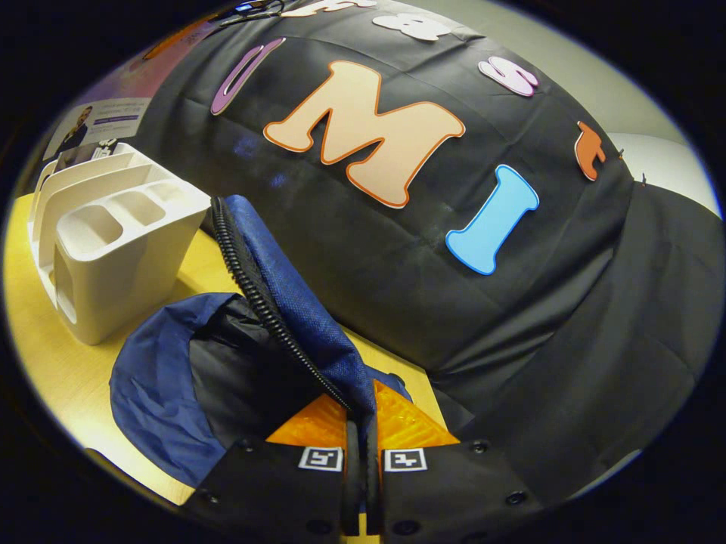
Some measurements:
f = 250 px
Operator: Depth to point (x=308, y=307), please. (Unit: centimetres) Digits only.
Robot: 9.7
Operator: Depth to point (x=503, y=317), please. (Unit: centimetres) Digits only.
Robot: 56.9
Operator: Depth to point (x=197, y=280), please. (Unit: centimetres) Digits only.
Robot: 40.8
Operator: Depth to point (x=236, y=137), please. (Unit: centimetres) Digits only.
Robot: 44.8
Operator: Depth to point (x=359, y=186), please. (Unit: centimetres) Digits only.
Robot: 47.9
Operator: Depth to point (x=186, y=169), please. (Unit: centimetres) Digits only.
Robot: 48.5
